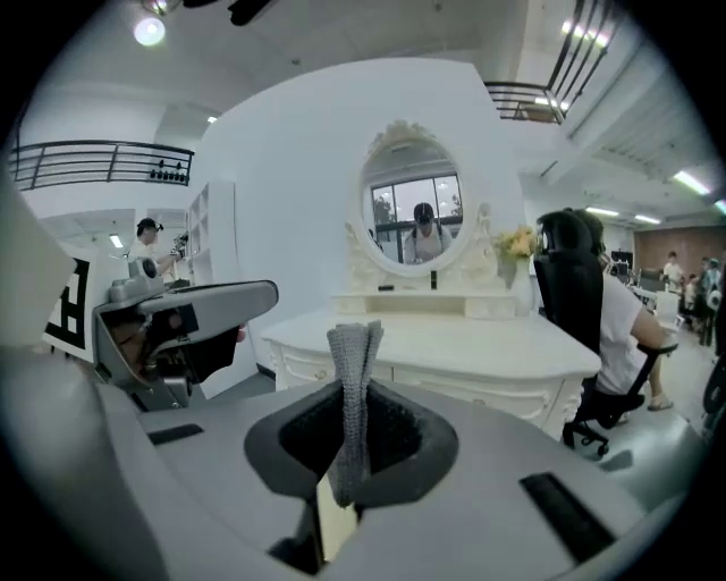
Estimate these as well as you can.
So how far is the surface at <262, 351> from the point at <353, 393>? Give it in cm.
162.1 centimeters or so.
What's the distance from my viewpoint to the surface at <234, 166>? Give it in cm.
About 120.6 centimeters.
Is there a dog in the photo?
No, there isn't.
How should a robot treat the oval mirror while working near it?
It should move slowly and avoid bumping the glass or the ornate frame.
Which is farther out, the surface at <380, 211> or the point at <353, 393>?
I'd go with the surface at <380, 211>.
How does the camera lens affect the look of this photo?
It is a wide fisheye view, with curved lines and dark, rounded corners.
